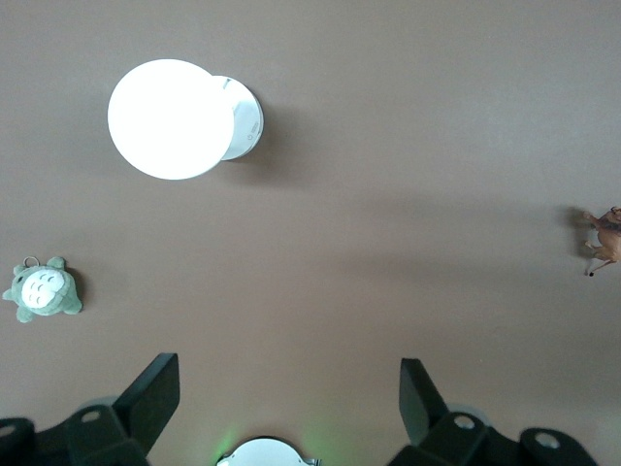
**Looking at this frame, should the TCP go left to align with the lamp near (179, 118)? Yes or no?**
yes

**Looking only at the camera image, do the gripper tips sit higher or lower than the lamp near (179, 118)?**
lower

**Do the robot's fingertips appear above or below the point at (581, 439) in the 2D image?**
above

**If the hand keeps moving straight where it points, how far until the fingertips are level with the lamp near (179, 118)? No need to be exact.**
21 cm

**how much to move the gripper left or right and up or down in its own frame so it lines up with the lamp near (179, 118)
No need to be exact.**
left: 12 cm, up: 16 cm

